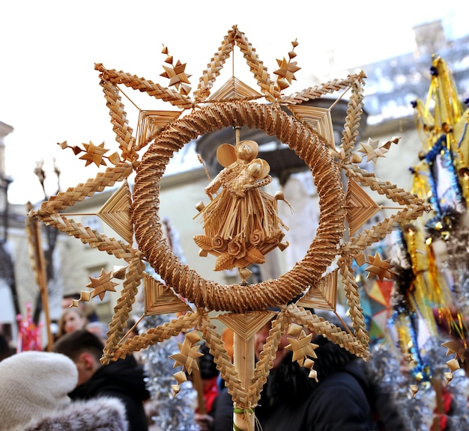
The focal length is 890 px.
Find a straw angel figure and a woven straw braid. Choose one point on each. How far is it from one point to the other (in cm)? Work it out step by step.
Straw angel figure: pixel (240, 209), depth ~ 195.7 cm
Woven straw braid: pixel (235, 291), depth ~ 187.4 cm
Gap in the image plane ~ 17.3 cm
Depth gap = 195.7 - 187.4 = 8.3 cm
Total distance = sqrt(gap in the image plane**2 + depth gap**2) = sqrt(17.3**2 + 8.3**2) = 19.2 cm
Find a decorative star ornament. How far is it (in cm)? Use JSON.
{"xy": [188, 280], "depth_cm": 187.7}
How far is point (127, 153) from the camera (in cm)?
190.9
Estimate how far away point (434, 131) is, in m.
2.665
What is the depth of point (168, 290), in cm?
188.7
